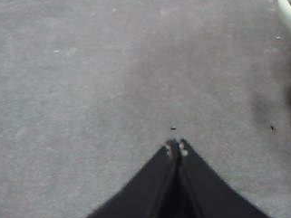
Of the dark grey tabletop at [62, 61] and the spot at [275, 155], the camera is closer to the spot at [275, 155].
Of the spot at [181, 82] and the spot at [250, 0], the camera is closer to the spot at [181, 82].
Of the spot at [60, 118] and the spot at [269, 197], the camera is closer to the spot at [269, 197].
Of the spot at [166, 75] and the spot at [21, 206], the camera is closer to the spot at [21, 206].
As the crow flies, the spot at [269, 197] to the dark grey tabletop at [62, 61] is 23.2 centimetres.
